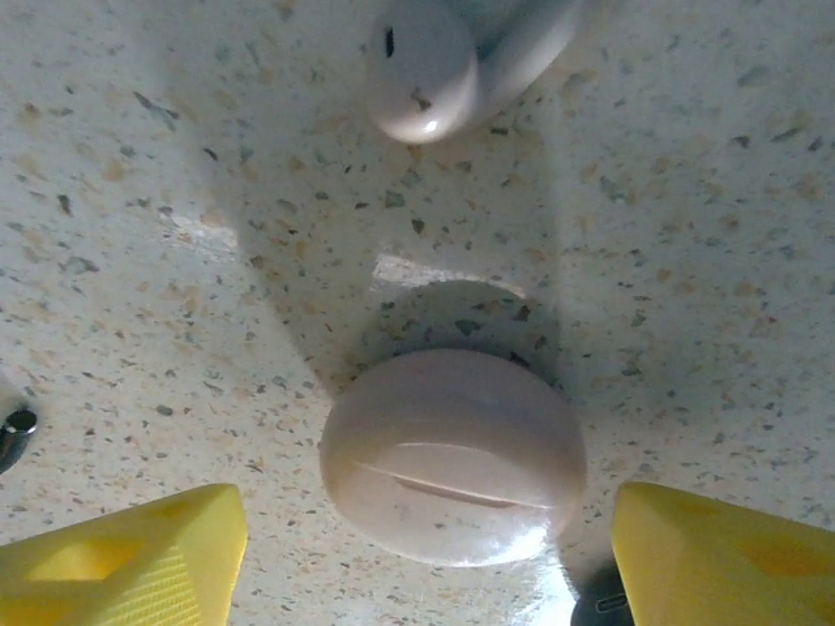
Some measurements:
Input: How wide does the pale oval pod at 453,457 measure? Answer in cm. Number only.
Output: 4.5
